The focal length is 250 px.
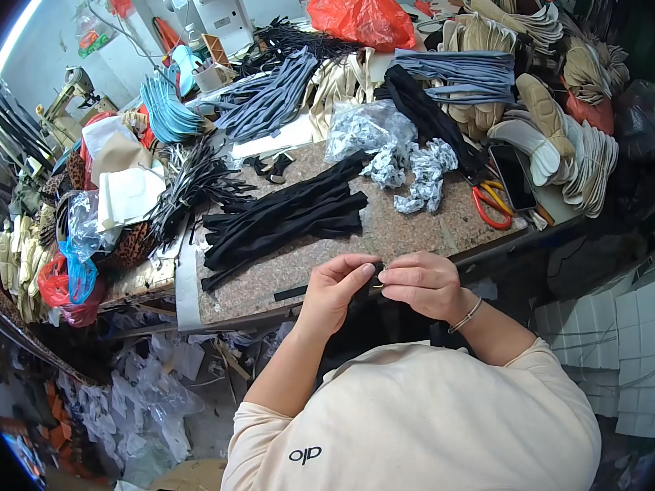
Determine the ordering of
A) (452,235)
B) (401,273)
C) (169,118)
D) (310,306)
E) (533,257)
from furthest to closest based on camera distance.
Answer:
(533,257), (169,118), (452,235), (310,306), (401,273)

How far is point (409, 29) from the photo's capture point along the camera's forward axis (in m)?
0.457

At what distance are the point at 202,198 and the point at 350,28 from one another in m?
0.585

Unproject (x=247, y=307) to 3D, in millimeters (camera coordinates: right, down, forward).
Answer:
(-147, 114, 436)

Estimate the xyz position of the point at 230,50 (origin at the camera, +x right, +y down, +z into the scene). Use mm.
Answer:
(-370, -719, 676)

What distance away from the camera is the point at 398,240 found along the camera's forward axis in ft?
1.431

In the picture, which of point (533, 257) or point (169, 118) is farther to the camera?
point (533, 257)

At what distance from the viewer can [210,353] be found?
3.703ft

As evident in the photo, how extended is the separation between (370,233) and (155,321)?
133.3 centimetres

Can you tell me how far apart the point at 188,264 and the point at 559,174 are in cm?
85.7

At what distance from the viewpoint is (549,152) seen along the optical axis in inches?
13.74

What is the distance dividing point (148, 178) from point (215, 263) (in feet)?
1.204

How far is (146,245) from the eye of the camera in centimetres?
51.4

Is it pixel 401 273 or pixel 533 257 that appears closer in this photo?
pixel 401 273

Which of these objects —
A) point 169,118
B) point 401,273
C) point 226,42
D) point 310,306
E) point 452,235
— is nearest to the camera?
point 401,273

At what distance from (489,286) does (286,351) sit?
105.7cm

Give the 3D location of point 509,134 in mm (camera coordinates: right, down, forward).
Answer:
(376, -229, 384)

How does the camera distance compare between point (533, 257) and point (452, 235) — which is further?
point (533, 257)

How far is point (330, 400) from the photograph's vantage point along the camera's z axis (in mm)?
234

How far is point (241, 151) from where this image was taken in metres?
0.593

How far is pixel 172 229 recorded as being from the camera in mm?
513

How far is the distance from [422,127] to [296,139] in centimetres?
29.9

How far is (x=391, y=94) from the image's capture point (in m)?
0.480
